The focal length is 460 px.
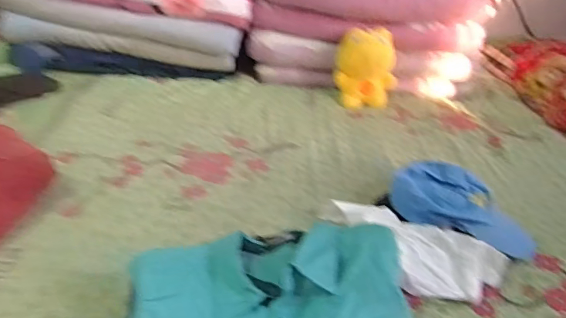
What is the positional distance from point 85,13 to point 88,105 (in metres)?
0.283

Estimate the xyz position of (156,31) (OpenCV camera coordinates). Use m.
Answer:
(-0.350, -0.347, 1.274)

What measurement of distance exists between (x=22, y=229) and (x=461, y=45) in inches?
46.81

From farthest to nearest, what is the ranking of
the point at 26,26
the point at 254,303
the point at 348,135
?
the point at 26,26 > the point at 348,135 > the point at 254,303

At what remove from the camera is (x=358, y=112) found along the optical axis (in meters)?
1.260

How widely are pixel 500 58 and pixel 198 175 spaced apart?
4.159ft

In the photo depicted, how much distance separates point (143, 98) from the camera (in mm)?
1200

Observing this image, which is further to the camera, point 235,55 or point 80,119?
point 235,55

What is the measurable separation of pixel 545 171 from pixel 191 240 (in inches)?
33.53

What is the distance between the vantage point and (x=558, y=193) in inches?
40.02

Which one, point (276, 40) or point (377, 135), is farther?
point (276, 40)

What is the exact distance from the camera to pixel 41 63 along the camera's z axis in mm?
1306

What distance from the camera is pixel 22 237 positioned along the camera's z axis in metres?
0.709

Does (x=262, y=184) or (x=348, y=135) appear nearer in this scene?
(x=262, y=184)

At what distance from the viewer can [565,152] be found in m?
1.155

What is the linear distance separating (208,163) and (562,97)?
1.056m

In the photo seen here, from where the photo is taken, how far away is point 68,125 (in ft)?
3.383

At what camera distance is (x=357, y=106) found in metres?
1.298

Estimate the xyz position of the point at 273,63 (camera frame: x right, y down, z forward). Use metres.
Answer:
(-0.028, -0.279, 1.358)

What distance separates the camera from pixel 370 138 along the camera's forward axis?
1.143m

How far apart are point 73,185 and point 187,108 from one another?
15.97 inches

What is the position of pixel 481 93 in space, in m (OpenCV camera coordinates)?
(0.606, -0.197, 1.422)

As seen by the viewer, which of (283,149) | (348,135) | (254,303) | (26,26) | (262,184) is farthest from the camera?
(26,26)
